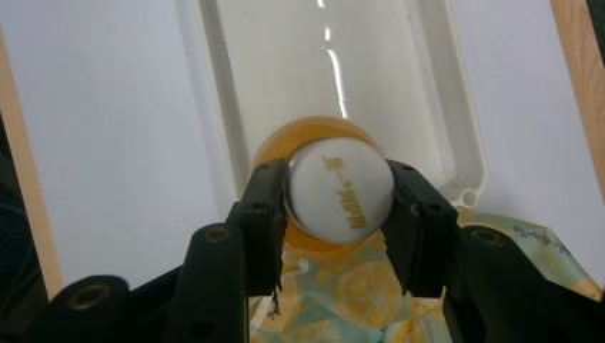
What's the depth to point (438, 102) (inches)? 11.3in
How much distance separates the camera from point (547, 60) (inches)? 12.3in
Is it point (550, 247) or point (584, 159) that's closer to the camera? Point (550, 247)
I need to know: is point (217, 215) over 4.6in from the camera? Yep
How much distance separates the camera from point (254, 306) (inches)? 8.6in
